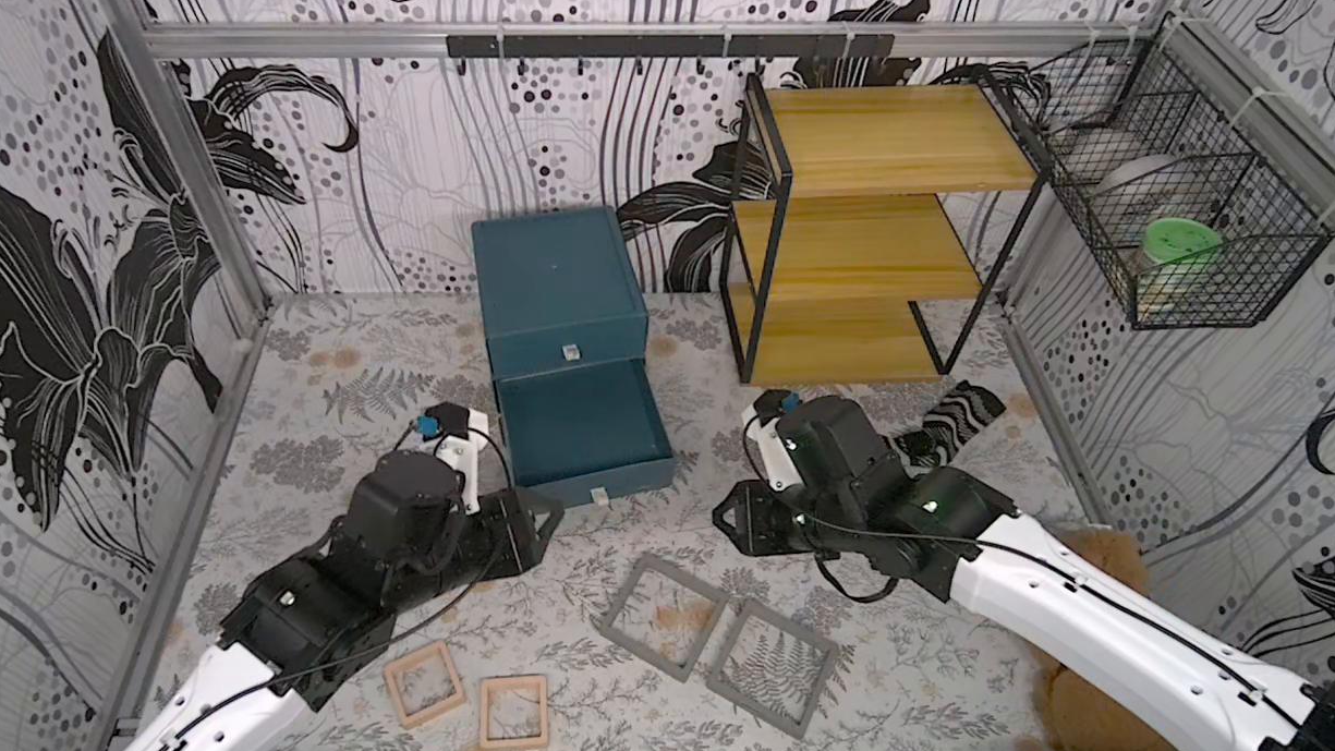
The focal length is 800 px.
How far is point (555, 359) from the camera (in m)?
0.92
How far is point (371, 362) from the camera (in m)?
1.16
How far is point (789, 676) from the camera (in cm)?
86.7
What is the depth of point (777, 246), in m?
0.92
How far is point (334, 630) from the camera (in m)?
0.49
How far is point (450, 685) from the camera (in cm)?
85.6
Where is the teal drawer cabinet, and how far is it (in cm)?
(534, 270), 96.6 cm
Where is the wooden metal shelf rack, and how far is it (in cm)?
(840, 222), 107.5 cm
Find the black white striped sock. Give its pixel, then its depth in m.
(963, 407), 1.071 m
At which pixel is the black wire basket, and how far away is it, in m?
(1184, 196), 0.911 m
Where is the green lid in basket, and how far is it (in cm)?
(1165, 240), 80.5 cm
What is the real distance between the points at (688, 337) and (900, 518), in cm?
66.5
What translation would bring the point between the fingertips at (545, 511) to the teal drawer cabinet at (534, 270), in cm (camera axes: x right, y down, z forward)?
-2.8, -24.9, 24.1
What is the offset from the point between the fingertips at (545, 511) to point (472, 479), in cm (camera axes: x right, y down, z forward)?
-5.3, -4.1, -8.4
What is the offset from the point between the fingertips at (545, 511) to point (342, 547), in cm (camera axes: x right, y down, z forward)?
-12.4, -0.9, -18.9
